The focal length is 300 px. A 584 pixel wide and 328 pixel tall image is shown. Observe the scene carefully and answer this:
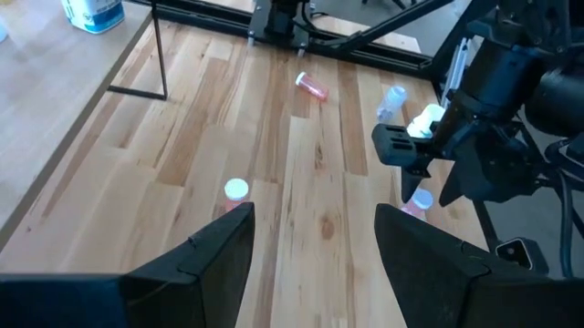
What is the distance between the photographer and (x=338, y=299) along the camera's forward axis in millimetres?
347

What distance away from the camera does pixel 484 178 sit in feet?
0.89

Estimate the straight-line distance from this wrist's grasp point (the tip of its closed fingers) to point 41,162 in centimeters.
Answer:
22.0

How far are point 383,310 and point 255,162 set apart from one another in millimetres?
255

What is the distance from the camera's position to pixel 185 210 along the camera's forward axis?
0.37m

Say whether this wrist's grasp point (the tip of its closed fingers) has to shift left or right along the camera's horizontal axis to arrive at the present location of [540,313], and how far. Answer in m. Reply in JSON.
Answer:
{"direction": "right", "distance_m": 0.027}

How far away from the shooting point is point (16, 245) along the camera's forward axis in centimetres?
30.6

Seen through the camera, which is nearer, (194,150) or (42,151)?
(42,151)

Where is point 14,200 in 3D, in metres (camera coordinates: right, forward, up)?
(-0.185, 0.193, -0.023)

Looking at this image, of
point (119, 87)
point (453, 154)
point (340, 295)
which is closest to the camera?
point (453, 154)

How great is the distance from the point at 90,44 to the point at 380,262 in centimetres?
41.5

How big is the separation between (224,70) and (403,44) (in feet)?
1.49

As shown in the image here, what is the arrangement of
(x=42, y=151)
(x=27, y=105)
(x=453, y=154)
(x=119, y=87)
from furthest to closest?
(x=119, y=87) > (x=453, y=154) > (x=27, y=105) > (x=42, y=151)

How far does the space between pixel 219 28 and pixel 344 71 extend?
0.27 metres

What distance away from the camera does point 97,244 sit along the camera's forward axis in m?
0.32

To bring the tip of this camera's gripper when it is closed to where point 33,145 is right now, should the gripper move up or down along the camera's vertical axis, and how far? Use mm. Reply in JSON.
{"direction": "up", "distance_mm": 35}

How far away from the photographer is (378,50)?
661 mm

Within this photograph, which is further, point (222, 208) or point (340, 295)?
point (222, 208)

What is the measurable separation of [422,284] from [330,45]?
0.62 m

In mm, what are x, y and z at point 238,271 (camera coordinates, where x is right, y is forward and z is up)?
(-16, 83, -30)

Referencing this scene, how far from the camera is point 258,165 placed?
0.43m

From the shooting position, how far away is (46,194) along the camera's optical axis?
34.3 centimetres

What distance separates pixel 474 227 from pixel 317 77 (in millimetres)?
381

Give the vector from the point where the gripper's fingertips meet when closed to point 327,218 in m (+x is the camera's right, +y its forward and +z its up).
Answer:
(0.036, 0.297, -0.052)

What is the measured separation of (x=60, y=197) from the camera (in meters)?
0.34

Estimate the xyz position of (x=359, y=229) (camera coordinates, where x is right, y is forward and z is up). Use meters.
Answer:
(0.090, 0.407, -0.086)

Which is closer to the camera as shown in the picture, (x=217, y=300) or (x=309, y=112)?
(x=217, y=300)
